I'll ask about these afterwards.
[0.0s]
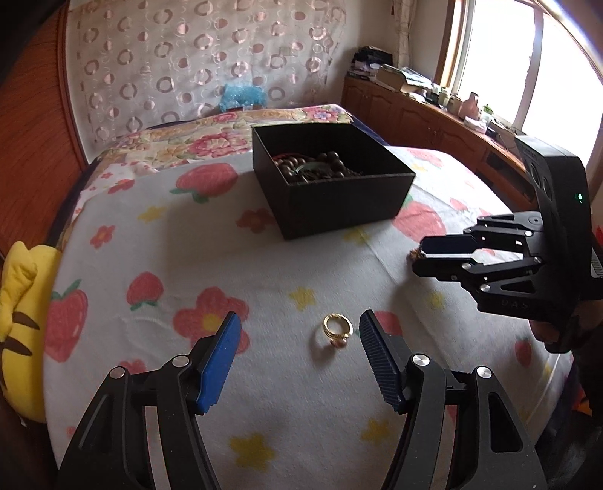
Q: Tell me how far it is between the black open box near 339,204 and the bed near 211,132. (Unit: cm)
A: I'd say 110.5 cm.
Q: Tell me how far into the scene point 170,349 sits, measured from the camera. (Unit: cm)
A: I'd estimate 12.9 cm.
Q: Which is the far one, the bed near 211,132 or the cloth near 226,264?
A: The bed, it's more distant.
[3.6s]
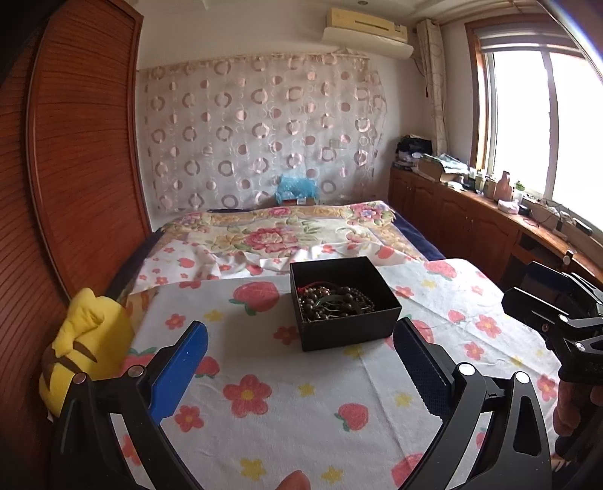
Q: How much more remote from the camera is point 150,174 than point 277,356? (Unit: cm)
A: 148.8 cm more distance.
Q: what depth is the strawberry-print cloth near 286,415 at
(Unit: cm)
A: 20.4 cm.
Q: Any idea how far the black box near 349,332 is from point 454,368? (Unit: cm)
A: About 21.5 cm, straight-line.
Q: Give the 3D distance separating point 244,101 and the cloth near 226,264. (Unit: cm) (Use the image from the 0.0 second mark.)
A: approx 192.7 cm
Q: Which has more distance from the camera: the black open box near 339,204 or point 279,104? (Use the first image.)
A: Point 279,104 is farther.
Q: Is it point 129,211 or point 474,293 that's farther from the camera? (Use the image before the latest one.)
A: Looks like point 129,211.
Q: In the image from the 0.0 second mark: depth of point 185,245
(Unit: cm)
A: That's 18.5 cm.
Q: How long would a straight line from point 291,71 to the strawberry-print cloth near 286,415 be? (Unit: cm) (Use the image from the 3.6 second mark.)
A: It's about 225.5 cm.
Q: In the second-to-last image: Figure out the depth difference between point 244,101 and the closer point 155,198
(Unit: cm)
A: Approximately 133.6 cm.
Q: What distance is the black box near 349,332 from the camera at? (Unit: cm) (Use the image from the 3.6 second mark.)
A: Roughly 27.0 cm from the viewpoint.
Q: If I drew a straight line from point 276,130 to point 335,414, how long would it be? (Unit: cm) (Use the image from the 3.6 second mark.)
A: They're about 209.4 cm apart.
